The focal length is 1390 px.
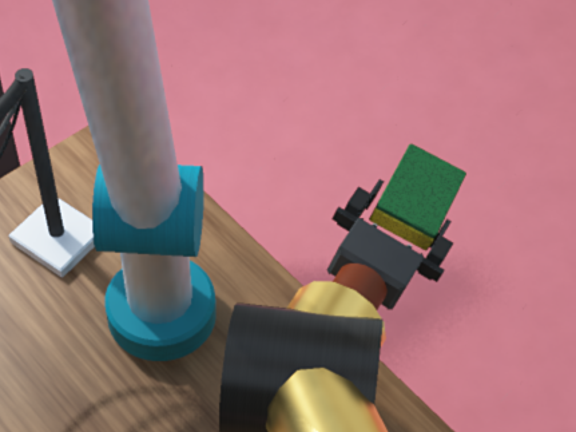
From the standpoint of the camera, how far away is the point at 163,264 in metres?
1.216

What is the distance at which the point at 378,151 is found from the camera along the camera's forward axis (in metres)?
2.395

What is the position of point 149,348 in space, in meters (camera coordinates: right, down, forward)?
(-0.129, 0.123, 1.284)

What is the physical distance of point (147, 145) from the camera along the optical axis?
103.3 centimetres

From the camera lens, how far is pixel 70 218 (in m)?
1.388

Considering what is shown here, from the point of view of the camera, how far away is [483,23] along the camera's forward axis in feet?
8.471

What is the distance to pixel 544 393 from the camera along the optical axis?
2112 millimetres

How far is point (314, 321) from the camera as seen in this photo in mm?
1061

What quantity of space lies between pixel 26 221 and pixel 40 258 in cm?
4.7

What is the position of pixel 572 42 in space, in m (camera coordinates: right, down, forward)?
(0.514, -0.314, 2.554)

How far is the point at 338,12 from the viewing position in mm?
2597

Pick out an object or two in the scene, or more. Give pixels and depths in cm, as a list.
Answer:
- sponge (417,197): 122.3 cm
